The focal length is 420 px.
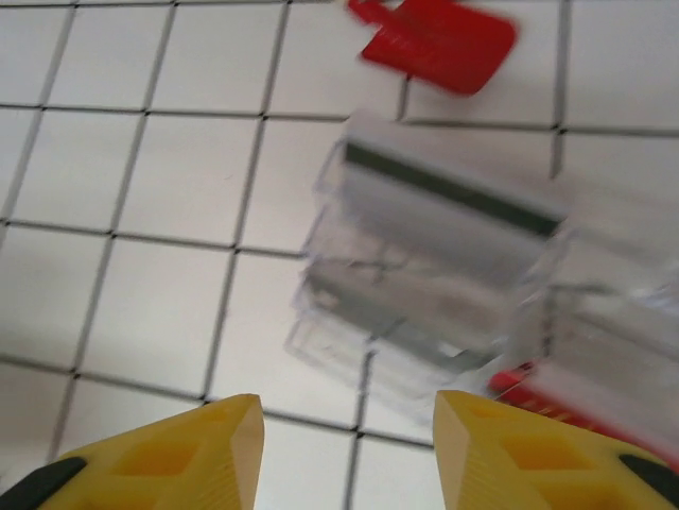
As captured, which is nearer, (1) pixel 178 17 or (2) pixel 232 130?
(2) pixel 232 130

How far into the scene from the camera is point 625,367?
224 millimetres

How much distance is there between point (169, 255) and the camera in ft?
0.959

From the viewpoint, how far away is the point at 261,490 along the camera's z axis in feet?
0.807

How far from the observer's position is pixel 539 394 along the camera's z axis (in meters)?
0.163

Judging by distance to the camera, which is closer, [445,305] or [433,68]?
[445,305]

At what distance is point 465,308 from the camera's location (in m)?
0.245

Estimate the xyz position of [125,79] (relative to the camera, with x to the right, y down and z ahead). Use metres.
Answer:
(-0.172, -0.145, 0.335)

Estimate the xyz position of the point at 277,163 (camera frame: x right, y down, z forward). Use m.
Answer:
(-0.043, -0.067, 0.292)

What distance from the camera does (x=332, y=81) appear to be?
0.298 meters

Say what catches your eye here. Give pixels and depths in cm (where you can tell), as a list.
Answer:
- pale credit card [446, 207]: 15.8 cm
- clear tray [329, 340]

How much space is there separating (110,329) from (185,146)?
5.57 inches

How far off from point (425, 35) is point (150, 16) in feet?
0.757

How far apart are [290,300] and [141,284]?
0.109 metres

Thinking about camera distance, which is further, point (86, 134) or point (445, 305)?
point (86, 134)

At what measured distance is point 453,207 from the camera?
15.7cm

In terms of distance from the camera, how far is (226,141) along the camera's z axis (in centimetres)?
30.4

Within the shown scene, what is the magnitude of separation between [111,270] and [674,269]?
0.356 metres
